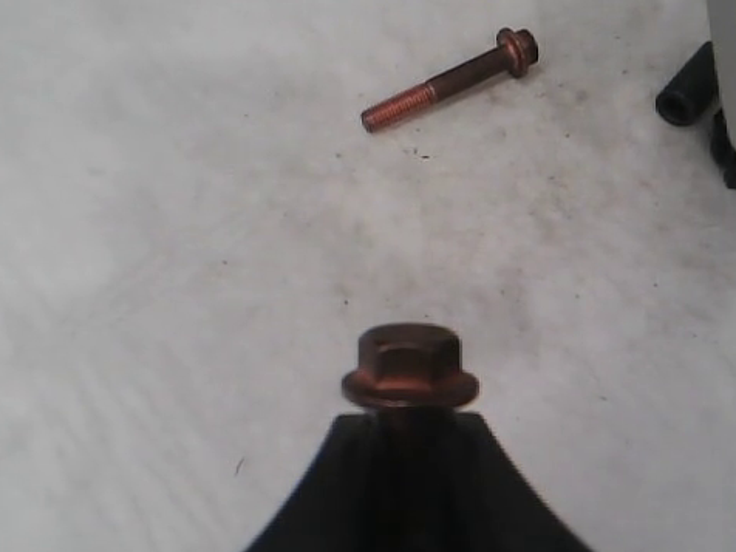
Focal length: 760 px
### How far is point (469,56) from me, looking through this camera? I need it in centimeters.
Around 29.5 centimeters

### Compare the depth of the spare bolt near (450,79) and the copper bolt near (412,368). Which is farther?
The spare bolt

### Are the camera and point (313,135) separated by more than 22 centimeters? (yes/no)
Yes

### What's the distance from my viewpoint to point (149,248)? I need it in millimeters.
Around 268 millimeters

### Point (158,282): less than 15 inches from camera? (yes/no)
Yes

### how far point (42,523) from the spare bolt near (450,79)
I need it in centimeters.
Around 20.3 centimeters

